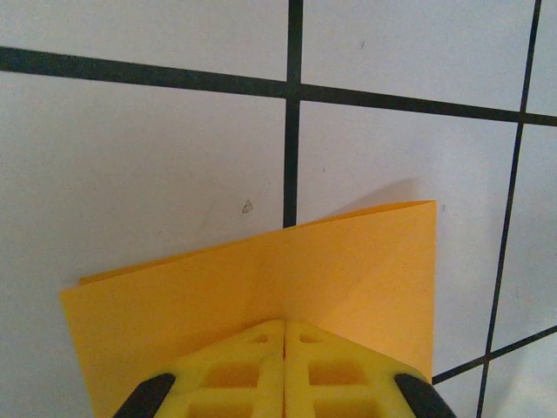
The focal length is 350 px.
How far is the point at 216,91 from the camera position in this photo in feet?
0.247

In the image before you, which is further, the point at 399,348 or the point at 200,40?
the point at 399,348

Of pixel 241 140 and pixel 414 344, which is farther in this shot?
pixel 414 344

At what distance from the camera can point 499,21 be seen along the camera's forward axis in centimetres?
11.4

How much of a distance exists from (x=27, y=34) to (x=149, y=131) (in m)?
0.025

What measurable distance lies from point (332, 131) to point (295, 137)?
0.44 inches

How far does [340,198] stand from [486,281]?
0.084 meters

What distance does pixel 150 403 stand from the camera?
5.6cm

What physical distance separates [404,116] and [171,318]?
8.4 cm

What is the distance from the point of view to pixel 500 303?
0.473 feet

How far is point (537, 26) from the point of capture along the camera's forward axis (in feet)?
0.405

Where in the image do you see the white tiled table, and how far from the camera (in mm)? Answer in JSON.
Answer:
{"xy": [130, 157], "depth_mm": 70}

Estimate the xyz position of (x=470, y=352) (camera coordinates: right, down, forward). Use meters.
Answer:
(0.079, 0.058, 0.140)

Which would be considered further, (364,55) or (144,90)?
(364,55)

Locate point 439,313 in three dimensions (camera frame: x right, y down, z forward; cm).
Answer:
(5.9, 3.8, 12.5)

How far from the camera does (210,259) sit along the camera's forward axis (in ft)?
0.261

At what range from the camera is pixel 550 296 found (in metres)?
0.163

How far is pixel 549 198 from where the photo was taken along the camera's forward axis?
5.81 inches
